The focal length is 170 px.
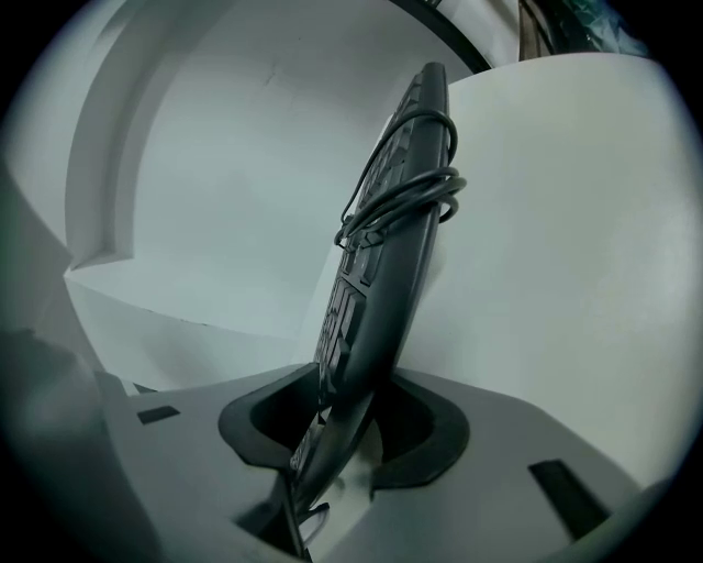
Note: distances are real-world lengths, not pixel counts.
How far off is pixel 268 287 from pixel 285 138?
38.4cm

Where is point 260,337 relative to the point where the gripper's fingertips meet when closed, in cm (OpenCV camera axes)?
(-20.4, 7.6, 24.3)

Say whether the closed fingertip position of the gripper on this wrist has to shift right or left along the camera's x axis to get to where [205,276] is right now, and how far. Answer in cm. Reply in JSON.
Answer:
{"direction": "left", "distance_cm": 33.0}

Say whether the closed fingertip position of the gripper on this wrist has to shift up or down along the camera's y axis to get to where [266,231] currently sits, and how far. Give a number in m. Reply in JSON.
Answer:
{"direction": "up", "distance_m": 0.172}

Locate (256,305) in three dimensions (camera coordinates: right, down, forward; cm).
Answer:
(-22.2, 5.5, 35.7)

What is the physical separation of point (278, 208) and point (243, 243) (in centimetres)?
12.3

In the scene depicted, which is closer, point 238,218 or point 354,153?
point 238,218

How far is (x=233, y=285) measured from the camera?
1.102ft

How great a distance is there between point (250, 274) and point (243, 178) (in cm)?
25.2

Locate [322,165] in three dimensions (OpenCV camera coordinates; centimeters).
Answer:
(-7.9, -31.6, 39.6)

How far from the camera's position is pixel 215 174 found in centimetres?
31.0

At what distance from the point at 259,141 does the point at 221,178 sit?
0.136 m

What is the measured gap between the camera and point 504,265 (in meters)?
0.082

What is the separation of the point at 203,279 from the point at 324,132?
1.577ft

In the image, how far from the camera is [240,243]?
0.336 metres

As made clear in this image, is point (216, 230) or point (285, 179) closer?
point (216, 230)

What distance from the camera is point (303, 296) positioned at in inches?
15.46

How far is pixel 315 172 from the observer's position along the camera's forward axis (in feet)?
1.304

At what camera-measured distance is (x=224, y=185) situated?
32.9 centimetres

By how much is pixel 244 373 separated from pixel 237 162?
56.6cm

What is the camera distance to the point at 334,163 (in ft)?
1.319

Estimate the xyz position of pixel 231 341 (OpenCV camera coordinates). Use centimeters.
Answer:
(-28.0, 13.9, 32.7)

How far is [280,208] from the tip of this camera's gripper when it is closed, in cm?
40.1

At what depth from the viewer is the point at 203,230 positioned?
0.307 meters
